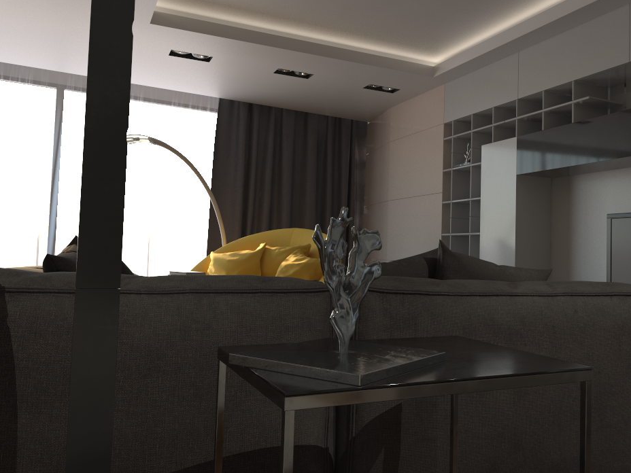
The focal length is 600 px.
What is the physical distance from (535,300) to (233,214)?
18.8 feet

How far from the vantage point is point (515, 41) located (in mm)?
4596

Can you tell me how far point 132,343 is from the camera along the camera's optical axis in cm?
146

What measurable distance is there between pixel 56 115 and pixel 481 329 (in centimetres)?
621

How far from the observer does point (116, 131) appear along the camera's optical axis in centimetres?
113

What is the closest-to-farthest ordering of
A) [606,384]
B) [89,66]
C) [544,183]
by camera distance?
[89,66] → [606,384] → [544,183]

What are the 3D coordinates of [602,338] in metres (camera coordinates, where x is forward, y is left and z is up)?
(1.70, -0.85, -0.31)

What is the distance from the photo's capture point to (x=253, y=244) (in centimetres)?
611

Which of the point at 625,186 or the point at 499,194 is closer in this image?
the point at 625,186

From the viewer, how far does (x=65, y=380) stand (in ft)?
4.66

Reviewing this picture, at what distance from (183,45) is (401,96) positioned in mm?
2382

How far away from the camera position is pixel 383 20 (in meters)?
4.85

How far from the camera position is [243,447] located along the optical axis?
58.4 inches

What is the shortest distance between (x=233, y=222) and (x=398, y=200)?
1.95 meters

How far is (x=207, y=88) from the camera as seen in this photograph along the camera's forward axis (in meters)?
6.58

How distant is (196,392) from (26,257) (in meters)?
5.81

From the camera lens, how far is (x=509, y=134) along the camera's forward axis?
518cm

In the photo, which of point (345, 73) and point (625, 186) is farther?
point (345, 73)

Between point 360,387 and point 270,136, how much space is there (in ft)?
21.8

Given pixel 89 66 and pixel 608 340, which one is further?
pixel 608 340

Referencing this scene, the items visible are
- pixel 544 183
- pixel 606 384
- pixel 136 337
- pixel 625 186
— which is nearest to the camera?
pixel 136 337

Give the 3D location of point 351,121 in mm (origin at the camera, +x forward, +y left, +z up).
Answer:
(7834, -473, 1508)

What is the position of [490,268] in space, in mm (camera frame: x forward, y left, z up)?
(1998, -598, -109)
